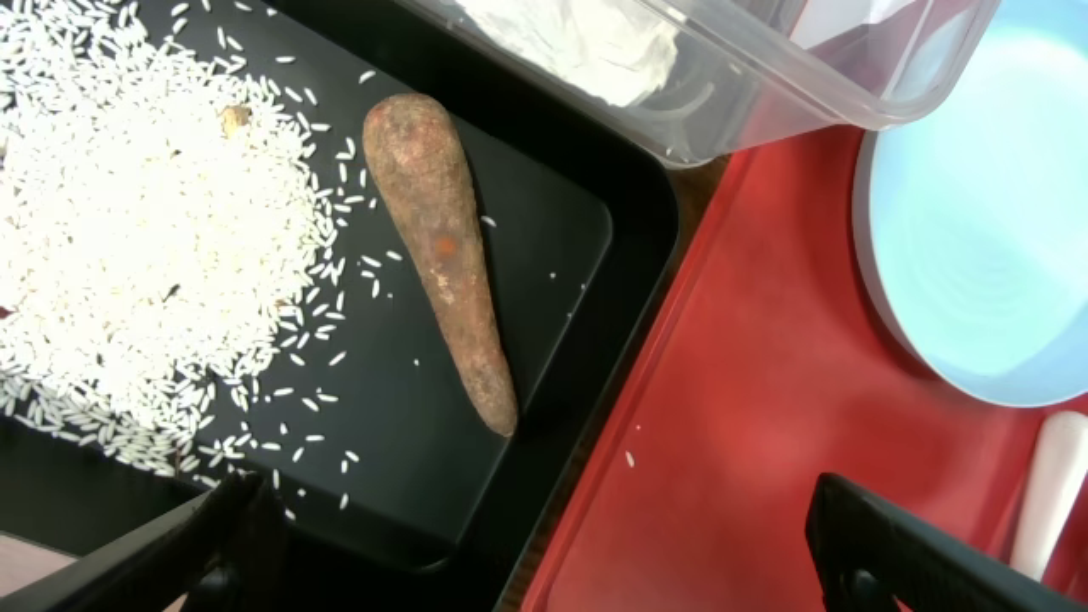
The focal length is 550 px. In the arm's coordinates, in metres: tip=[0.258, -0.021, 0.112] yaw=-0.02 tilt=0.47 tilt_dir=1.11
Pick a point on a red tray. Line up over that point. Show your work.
Red tray: at (776, 396)
Spot straight below the gripper: (478, 391)
Error right in the image ≈ 0.133 m
Error up in the image ≈ -0.009 m
Image right, in the arm's axes = (cos(yaw), sin(yaw)) = (cos(-0.02), sin(-0.02)) = (1.000, -0.020)
Image up, in the arm's axes = (-sin(yaw), cos(yaw)) = (0.020, 1.000)
Move = error right × image right + error up × image up = 0.133 × (1.000, -0.020) + (-0.009) × (0.020, 1.000) = (0.133, -0.012) m
Target = tip + move = (0.258, -0.021) + (0.133, -0.012) = (0.391, -0.033) m
Length of the move = √(0.133² + (-0.012)²) = 0.134 m
Lined up to begin with (within 0.02 m)? 0.134 ≥ 0.02, so no
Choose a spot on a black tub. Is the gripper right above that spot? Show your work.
Black tub: at (447, 485)
Spot straight below the gripper: (478, 391)
Error right in the image ≈ -0.010 m
Error up in the image ≈ -0.039 m
Image right, in the arm's axes = (cos(yaw), sin(yaw)) = (cos(-0.02), sin(-0.02)) = (1.000, -0.020)
Image up, in the arm's axes = (-sin(yaw), cos(yaw)) = (0.020, 1.000)
Move = error right × image right + error up × image up = -0.010 × (1.000, -0.020) + (-0.039) × (0.020, 1.000) = (-0.011, -0.039) m
Target = tip + move = (0.258, -0.021) + (-0.011, -0.039) = (0.247, -0.060) m
Length of the move = √((-0.011)² + (-0.039)²) = 0.041 m
Lined up (within 0.02 m)? 0.041 ≥ 0.02, so no
